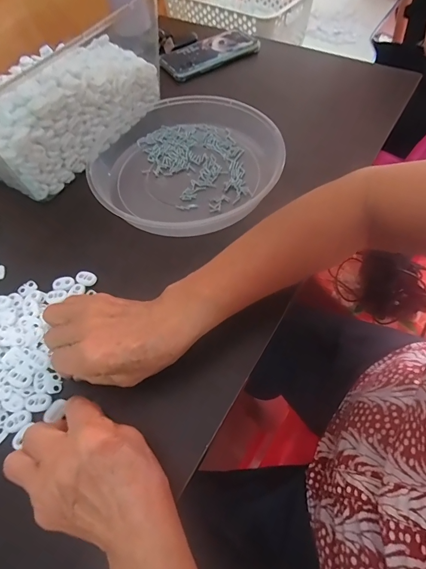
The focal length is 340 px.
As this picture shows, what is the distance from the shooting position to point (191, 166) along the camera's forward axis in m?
0.453

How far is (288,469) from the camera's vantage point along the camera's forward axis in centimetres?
46.2

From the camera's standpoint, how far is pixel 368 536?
274 millimetres

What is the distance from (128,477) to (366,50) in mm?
977

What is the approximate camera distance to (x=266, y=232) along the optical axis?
0.925 ft

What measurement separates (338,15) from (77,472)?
1117 millimetres

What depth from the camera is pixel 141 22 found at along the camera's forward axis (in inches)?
23.02

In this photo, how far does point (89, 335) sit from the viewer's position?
25.5 centimetres

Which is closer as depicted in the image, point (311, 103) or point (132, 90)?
point (132, 90)

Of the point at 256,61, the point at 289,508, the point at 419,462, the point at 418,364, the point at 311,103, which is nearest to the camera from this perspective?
the point at 419,462

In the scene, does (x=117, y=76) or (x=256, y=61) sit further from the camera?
(x=256, y=61)

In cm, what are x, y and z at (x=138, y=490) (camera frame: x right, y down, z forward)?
(-4.8, 13.4, 22.4)

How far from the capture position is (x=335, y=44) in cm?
81.5

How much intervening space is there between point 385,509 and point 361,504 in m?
0.039

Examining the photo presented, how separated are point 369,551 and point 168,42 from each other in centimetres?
76.5

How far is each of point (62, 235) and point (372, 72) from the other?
53.3 centimetres

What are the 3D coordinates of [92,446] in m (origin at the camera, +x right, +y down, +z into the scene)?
(-0.077, 0.104, 0.220)

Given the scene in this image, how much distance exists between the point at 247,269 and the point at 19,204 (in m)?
0.333

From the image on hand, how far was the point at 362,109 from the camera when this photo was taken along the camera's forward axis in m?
0.520

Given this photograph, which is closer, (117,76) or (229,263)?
(229,263)

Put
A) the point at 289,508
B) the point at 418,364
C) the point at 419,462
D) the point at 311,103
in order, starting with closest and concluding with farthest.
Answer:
the point at 419,462
the point at 418,364
the point at 289,508
the point at 311,103

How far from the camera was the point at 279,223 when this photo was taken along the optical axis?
28.3 centimetres

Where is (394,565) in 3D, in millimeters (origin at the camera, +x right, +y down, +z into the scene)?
(125, 193, 236)
